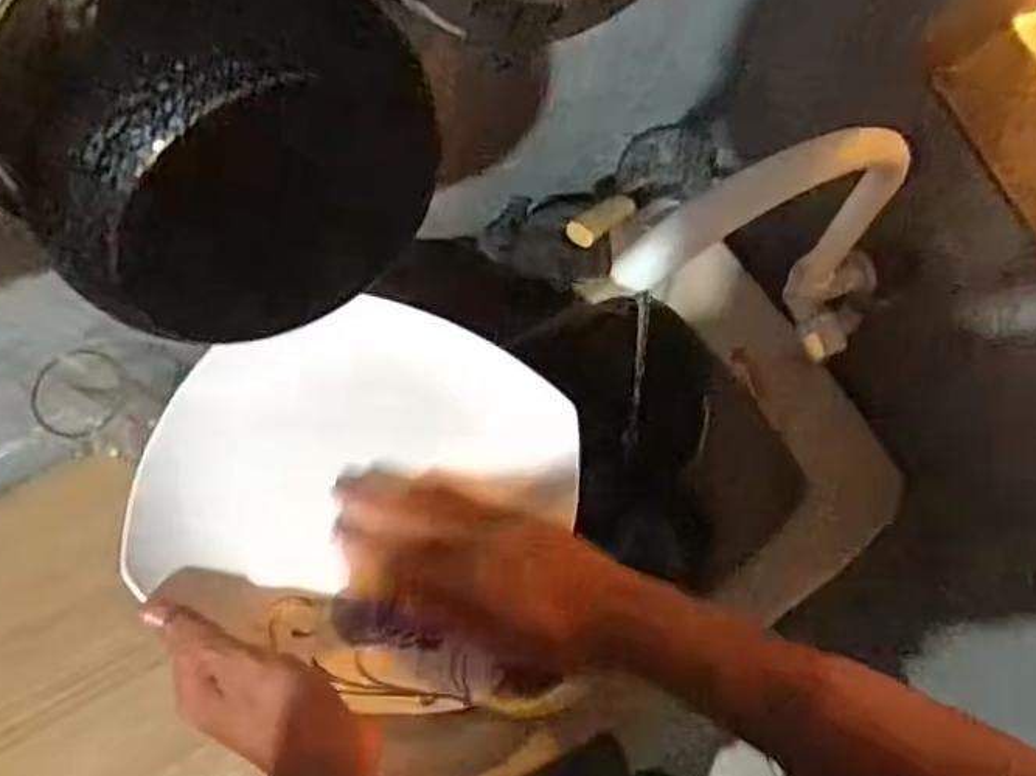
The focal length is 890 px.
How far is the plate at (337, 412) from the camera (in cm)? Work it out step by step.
Endpoints: (127, 504), (505, 691)
Physical size: about 27.3 cm
Apparent size = sqrt((505 - 127)^2 + (691 - 504)^2) = 422 px
Distance = focal length * physical size / apparent size = 890 * 27.3 / 422 = 57.6 cm
